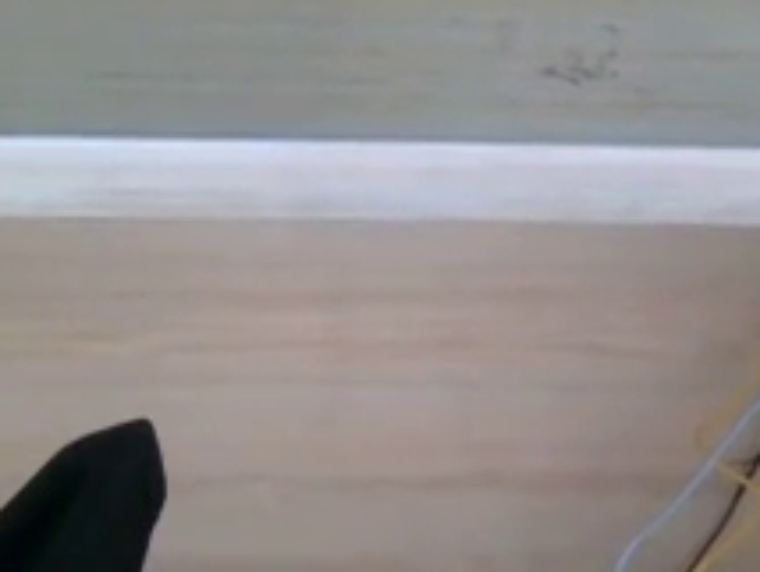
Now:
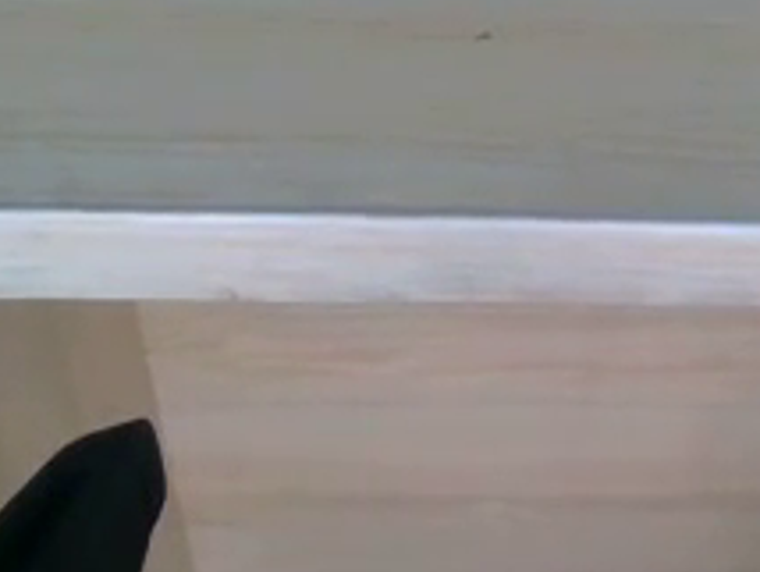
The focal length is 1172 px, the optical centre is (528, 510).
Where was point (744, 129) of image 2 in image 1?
out of view
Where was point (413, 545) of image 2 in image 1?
[194, 524]
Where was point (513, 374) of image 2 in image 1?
[256, 352]
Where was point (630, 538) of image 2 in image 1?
[412, 518]
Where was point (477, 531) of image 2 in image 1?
[255, 510]
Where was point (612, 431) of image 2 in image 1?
[369, 409]
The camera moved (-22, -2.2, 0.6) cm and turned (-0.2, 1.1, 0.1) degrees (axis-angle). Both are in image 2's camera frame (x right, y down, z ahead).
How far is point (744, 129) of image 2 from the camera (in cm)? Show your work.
Same point in image 1: out of view, so can't triangulate
Estimated depth ≈ 24.4 cm
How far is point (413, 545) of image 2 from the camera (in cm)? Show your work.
Same point in image 1: (194, 524)
Lens distortion: small
Corrected for the turn = (194, 524) rotated by (0.2, -1.1, -0.1) degrees = (170, 521)
Parallax in x = 170 − 413 = -243 px
Pixels from centre = 170 − 528 = -358 px
Depth = (focal length × move right − pixels from centre × move ahead) ÷ parallax = (1172 × (-22) − (-358) × 0.6) ÷ (-243) = (-25784 − (-214.8)) ÷ (-243) = -25569.2 ÷ (-243) = 105.2 cm
